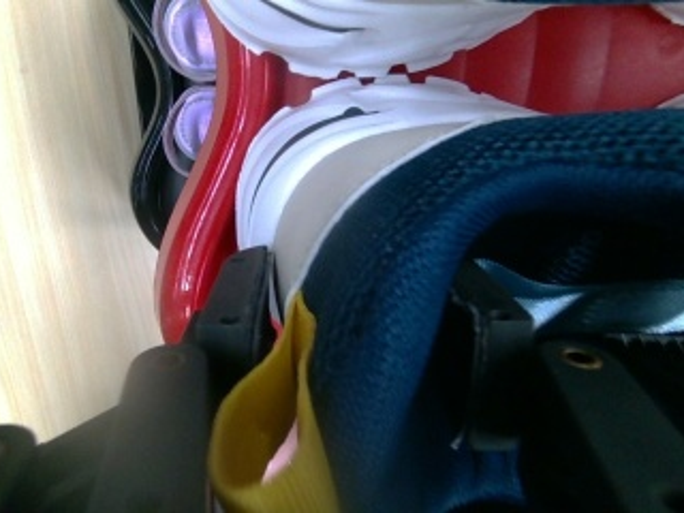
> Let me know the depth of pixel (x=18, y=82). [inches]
Estimated at 14.0 inches.
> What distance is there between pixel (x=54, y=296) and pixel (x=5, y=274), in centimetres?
Roughly 4.5 centimetres.
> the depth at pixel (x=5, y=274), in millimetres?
Somewhere near 390 millimetres.
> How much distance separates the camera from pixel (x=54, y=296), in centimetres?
Pixel (x=54, y=296) sits about 41.4 centimetres away.
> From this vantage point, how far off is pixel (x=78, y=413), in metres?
0.455 metres or so.
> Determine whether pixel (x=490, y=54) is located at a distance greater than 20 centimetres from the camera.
No.
